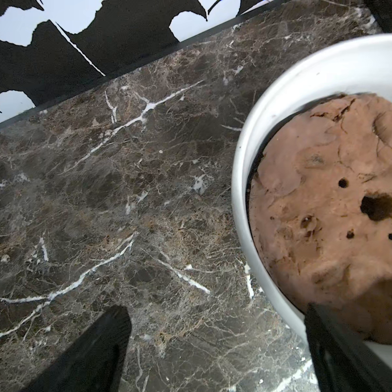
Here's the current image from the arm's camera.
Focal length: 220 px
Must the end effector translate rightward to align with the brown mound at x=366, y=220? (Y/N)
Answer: Y
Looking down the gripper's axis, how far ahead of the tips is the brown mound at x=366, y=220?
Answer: Around 7.1 cm forward.
